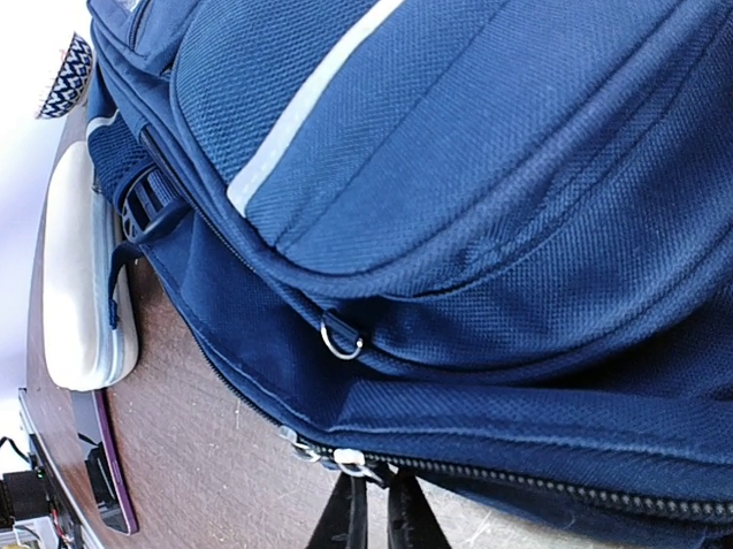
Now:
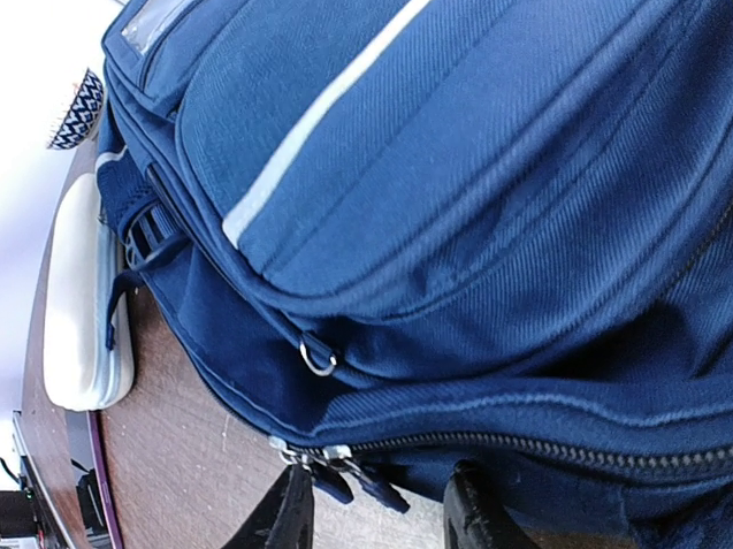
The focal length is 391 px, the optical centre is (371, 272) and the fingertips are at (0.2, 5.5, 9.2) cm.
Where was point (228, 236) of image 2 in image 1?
[234, 203]
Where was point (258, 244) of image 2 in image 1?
[269, 212]
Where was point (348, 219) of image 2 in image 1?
[380, 183]
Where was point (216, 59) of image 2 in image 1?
[214, 8]
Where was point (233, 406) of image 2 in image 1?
[241, 390]
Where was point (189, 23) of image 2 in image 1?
out of view
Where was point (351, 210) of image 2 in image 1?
[383, 172]
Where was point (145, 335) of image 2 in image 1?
[148, 308]
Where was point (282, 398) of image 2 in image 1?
[294, 380]
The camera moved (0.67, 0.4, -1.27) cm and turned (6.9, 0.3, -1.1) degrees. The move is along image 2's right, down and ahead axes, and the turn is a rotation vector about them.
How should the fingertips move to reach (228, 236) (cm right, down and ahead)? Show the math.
In image 1: (234, 203)
Lens distortion: too large to triangulate
Estimated depth: about 10.9 cm
Right of the camera: about -4.2 cm
Down from the camera: about -1.1 cm
Offset = (right, down, depth) - fingertips = (-4.2, -1.1, 10.9) - (0.2, 5.5, 9.2) = (-4.4, -6.6, 1.7) cm
If I closed now, would that point be between the fingertips? no
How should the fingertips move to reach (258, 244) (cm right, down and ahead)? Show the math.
In image 1: (269, 212)
Lens distortion: small
With the camera's turn undone = (269, 212) rotated by (-6.9, -0.3, 1.1) degrees = (269, 258)
Shift in y = 258 - 244 = 14 px
Pixels from centre = 258 - 272 = -14 px
Depth = (focal length * move down - pixels from centre * move ahead) / shift = (391 * 0.4 - (-14) * (-1.27)) / 14 = (156.4 - 17.78) / 14 = 138.62 / 14 = 9.9 cm
Right of the camera = (x - centre x) * depth / focal length = (258 - 371) * 9.9 / 391 = -2.9 cm
Down from the camera = (y - centre y) * depth / focal length = (244 - 272) * 9.9 / 391 = -0.7 cm
Offset = (right, down, depth) - fingertips = (-2.9, -0.7, 9.9) - (0.2, 5.5, 9.2) = (-3.1, -6.2, 0.7) cm
If I closed now, would that point be between the fingertips? no
